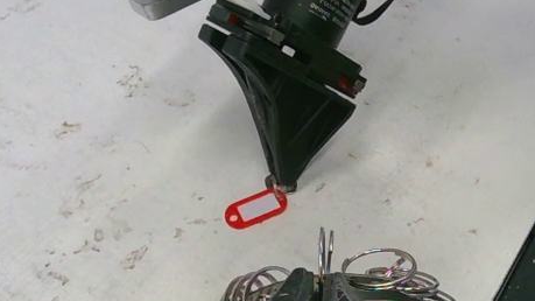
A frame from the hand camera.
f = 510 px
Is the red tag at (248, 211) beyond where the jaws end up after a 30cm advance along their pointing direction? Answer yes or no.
No
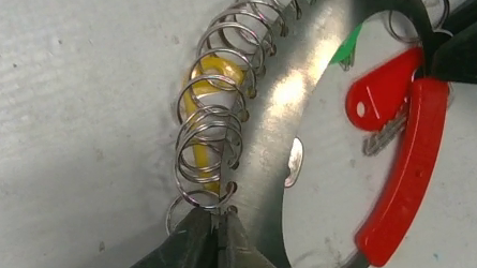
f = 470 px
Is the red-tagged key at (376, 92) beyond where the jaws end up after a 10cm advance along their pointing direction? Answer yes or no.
No
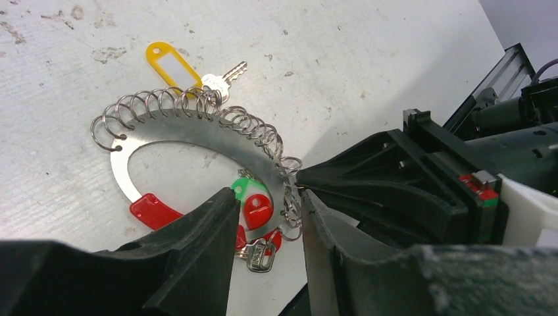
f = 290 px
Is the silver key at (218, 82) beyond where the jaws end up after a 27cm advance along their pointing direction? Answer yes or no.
No
